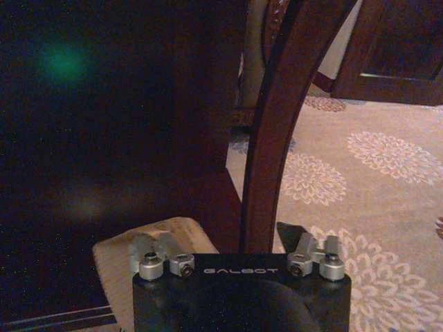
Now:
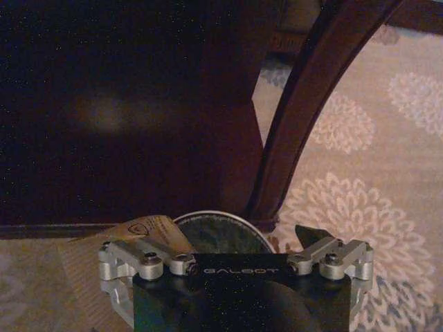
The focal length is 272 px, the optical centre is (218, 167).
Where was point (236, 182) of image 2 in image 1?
[221, 246]
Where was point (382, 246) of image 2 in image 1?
[385, 294]
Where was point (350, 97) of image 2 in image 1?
[316, 156]
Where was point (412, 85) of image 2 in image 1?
[368, 140]
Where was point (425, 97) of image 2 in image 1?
[381, 149]
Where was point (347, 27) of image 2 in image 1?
[288, 80]
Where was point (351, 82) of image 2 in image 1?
[315, 144]
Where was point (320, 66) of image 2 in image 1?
[275, 115]
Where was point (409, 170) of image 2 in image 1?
[388, 213]
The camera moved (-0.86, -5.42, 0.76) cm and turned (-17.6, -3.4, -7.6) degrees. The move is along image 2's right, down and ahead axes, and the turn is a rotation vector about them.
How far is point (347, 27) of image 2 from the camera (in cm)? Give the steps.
Match in image 1: (288, 80)
Lens distortion: small
Without the rotation = (288, 80) rotated by (17.6, 3.4, 7.6) degrees = (338, -15)
Parallax in y = -15 - 27 = -42 px
Pixels from centre = -15 - 167 = -182 px
Depth = (focal length × move down - pixels from centre × move ahead) / parallax = (272 × (-5.42) - (-182) × 0.76) / (-42) = (-1474.24 - (-138.32)) / (-42) = -1335.92 / (-42) = 31.8 cm
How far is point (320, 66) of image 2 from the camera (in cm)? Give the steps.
Match in image 1: (275, 115)
Lens distortion: small
Without the rotation = (275, 115) rotated by (17.6, 3.4, 7.6) degrees = (313, 29)
Parallax in y = 29 - 66 = -37 px
Pixels from centre = 29 - 167 = -138 px
Depth = (focal length × move down - pixels from centre × move ahead) / parallax = (272 × (-5.42) - (-138) × 0.76) / (-37) = (-1474.24 - (-104.88)) / (-37) = -1369.36 / (-37) = 37.0 cm
